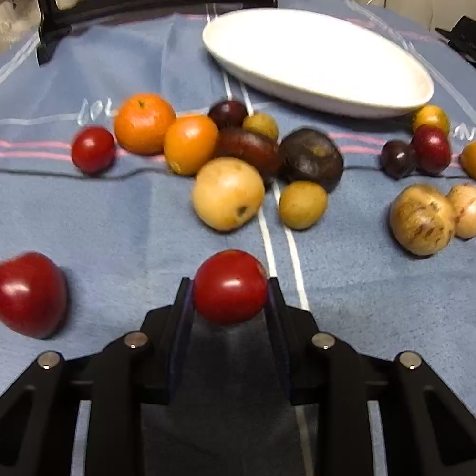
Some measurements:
Input: Grasp planning: width of the small red fruit near 231,287 in millimetres?
Output: 28mm
Input: How far away does the small red fruit near 231,287 sit from the point where this was shot in millimetres?
Output: 103mm
Input: Estimate how far the dark wooden stand near 47,3 lies from the oval white plate near 319,60 in the physical scene. [millimetres]
Output: 399mm
